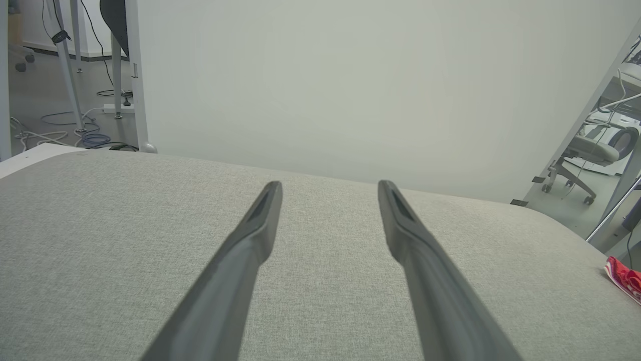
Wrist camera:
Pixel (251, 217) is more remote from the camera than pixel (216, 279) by 0.02 meters.
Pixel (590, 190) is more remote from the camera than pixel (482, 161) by 1.16 meters.
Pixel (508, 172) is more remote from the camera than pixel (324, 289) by 0.50 meters.
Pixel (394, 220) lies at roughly 0.08 meters from the camera.
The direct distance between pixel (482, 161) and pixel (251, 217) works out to 0.83 meters.
